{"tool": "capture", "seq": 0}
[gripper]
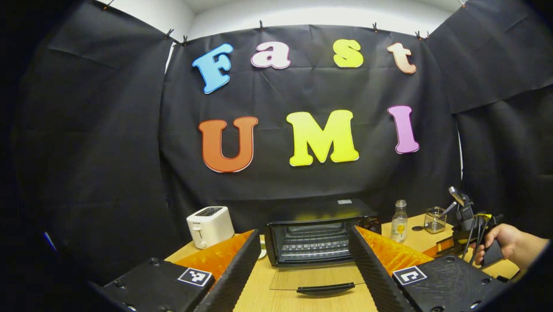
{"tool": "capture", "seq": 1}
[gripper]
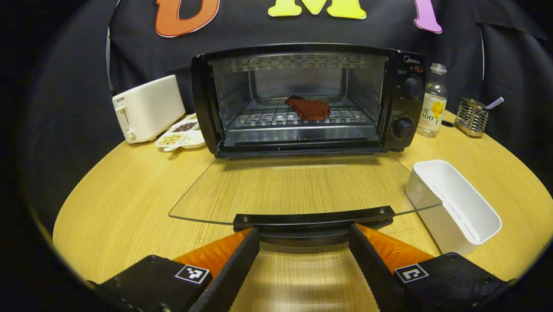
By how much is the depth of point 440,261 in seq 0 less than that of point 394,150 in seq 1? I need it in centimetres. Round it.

22 cm

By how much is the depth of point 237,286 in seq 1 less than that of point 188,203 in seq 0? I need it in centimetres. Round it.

81 cm

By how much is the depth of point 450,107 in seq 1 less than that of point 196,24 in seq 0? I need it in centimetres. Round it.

72 cm

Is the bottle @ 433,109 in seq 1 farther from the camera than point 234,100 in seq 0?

nope

